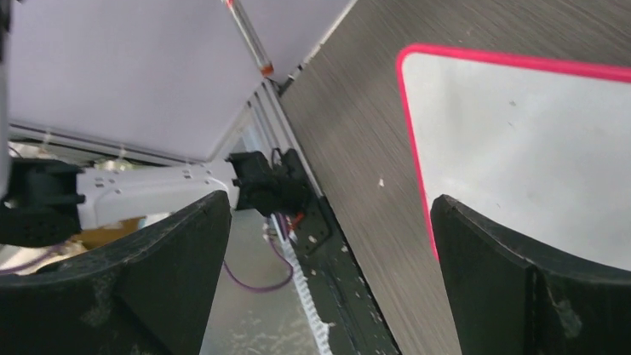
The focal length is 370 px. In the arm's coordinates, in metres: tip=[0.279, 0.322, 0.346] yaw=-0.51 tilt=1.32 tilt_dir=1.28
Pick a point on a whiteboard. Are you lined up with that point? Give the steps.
Whiteboard: at (559, 142)
Spot straight below the gripper: (542, 256)
Offset right in the picture ≈ 0.066 m
Offset up in the picture ≈ 0.048 m
Picture right, in the arm's axes = (cos(yaw), sin(yaw)) = (cos(-0.51), sin(-0.51)) = (0.873, -0.488)
Picture up, in the arm's axes = (-sin(yaw), cos(yaw)) = (0.488, 0.873)
Move = offset right × picture right + offset up × picture up = 0.066 × (0.873, -0.488) + 0.048 × (0.488, 0.873) = (0.081, 0.010) m
New position = tip + move = (0.279, 0.322) + (0.081, 0.010) = (0.360, 0.332) m
Length of the move = √(0.081² + 0.010²) = 0.082 m
Lined up (within 0.02 m)? 0.082 ≥ 0.02, so no
